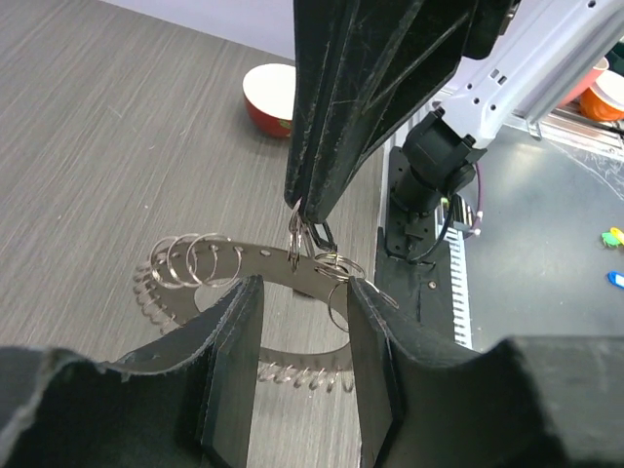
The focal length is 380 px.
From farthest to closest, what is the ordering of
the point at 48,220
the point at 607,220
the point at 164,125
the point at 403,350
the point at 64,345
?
the point at 607,220 → the point at 164,125 → the point at 48,220 → the point at 64,345 → the point at 403,350

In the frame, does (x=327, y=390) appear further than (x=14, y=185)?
No

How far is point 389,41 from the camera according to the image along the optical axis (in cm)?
9.1

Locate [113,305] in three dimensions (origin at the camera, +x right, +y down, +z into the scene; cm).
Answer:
(-20.2, 7.1, 38.6)

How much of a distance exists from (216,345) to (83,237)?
1.339 ft

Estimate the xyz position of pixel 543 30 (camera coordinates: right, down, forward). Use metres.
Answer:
(0.215, -0.192, 0.353)

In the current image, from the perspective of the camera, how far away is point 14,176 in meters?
0.433

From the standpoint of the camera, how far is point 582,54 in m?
0.620

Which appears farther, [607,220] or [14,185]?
[607,220]

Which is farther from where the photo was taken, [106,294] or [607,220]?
[607,220]

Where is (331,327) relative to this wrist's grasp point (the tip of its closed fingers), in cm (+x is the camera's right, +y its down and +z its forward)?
(2.4, 8.4, 27.9)

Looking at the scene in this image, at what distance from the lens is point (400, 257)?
1.626 feet

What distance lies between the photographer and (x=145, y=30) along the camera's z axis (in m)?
0.619

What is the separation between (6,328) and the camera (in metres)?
0.353

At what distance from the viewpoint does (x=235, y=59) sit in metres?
0.633

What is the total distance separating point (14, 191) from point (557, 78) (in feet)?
2.729

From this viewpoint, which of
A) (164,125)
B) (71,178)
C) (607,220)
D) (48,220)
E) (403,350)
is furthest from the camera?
(607,220)

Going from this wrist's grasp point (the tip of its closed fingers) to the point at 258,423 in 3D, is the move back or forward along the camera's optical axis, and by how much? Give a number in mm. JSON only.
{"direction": "forward", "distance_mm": 211}

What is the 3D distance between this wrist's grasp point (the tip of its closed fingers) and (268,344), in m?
0.273

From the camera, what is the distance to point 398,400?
6.6 centimetres

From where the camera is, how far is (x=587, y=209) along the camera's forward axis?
64.0cm

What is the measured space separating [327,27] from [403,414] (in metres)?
0.090

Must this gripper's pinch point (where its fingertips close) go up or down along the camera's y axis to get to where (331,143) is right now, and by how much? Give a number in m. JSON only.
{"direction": "up", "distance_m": 0.044}

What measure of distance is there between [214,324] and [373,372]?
0.039 meters

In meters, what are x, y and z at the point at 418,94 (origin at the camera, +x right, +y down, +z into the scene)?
(0.037, -0.050, 0.134)

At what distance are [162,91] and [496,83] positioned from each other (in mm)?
446

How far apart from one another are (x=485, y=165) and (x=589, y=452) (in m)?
0.678
